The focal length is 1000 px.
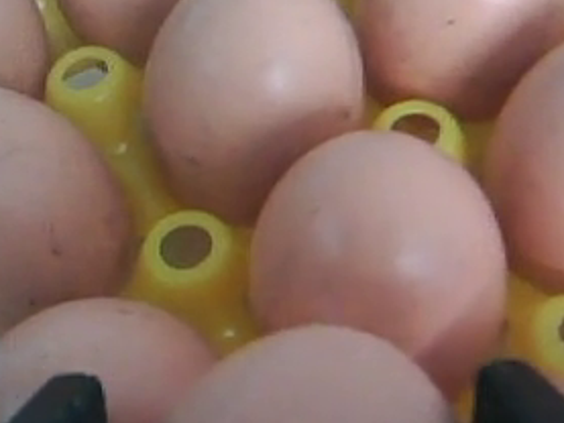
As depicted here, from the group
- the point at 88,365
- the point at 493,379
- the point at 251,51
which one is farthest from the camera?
the point at 251,51

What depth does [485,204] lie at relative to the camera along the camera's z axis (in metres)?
0.157

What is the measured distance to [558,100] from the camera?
0.166 m

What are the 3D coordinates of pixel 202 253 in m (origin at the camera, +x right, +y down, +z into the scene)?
(-0.014, 0.007, 0.179)

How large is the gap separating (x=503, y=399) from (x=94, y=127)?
0.361ft

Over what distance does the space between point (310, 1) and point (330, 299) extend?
0.189 ft

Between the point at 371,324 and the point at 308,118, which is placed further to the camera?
the point at 308,118

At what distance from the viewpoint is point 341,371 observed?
0.356ft

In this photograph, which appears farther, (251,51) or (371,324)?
(251,51)

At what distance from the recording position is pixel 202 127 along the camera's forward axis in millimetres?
175

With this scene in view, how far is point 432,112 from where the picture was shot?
18.7 centimetres

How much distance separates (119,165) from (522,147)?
0.246 feet

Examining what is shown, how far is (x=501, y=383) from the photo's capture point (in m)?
0.110

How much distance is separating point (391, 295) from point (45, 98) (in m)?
0.090

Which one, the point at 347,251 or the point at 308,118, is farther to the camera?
the point at 308,118

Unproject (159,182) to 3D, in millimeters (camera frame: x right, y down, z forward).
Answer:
(-23, -6, 192)

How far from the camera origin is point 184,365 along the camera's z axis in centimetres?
14.6

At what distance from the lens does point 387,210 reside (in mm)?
148

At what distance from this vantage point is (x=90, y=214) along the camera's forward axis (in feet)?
0.565

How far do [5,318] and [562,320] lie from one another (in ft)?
0.306

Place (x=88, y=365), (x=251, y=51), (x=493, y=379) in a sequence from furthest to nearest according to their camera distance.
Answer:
(x=251, y=51) → (x=88, y=365) → (x=493, y=379)

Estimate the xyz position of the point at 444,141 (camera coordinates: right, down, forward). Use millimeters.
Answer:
(30, -13, 183)

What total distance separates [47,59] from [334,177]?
81mm
